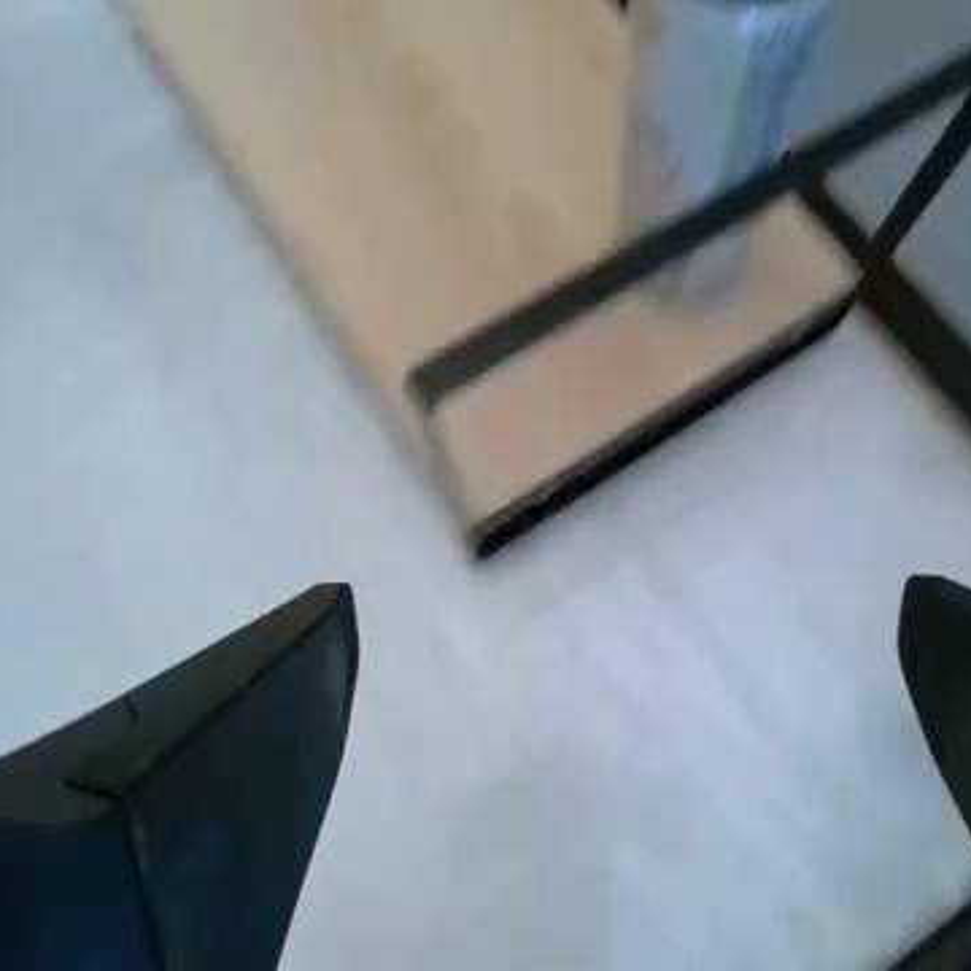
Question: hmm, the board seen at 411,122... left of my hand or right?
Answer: left

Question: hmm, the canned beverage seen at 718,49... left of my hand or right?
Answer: right

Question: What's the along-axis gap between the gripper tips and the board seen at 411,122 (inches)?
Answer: 13.5

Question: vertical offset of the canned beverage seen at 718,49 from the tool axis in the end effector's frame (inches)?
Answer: 3.2 up

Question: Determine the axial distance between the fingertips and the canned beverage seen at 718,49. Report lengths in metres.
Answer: 0.167

